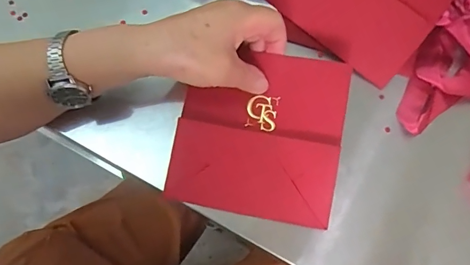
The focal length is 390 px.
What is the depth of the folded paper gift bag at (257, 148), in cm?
33.9
